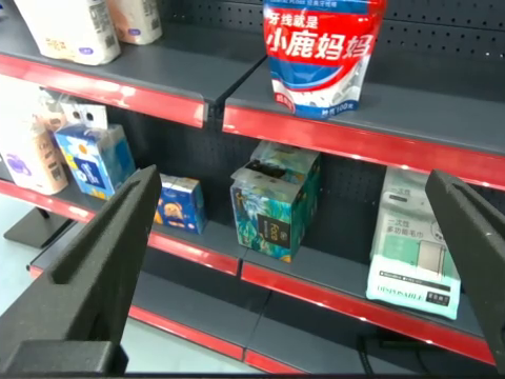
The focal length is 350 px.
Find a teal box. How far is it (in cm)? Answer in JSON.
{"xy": [96, 148], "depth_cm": 76.1}
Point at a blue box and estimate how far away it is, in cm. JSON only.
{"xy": [180, 211], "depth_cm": 76.9}
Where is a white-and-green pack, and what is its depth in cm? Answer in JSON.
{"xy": [413, 278], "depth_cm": 68.6}
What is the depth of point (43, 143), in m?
0.82
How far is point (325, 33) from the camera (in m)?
0.42
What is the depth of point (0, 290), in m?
1.18
